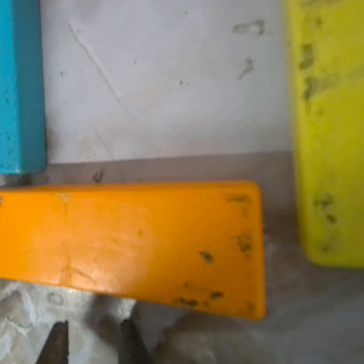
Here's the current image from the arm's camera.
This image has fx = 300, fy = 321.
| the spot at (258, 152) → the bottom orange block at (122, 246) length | 4.2 cm |
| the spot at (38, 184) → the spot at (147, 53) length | 5.6 cm |
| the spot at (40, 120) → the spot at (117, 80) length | 2.9 cm |
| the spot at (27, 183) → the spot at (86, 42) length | 5.1 cm |
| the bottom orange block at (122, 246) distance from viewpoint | 7.8 cm |
